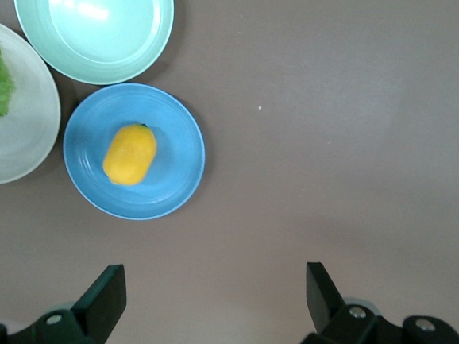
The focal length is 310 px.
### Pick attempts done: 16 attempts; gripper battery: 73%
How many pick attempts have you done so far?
I have done 16 pick attempts so far.

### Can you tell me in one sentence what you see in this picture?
A yellow, lemon-like item sits on a blue plate beside a turquoise dish and a white plate with something green on it, with two black gripper fingers at the bottom of a grey-brown surface.

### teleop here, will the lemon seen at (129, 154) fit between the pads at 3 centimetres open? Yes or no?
No

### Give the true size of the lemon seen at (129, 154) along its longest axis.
8.5 centimetres

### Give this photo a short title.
Yellow item on blue plate

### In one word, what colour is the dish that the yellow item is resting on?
Blue

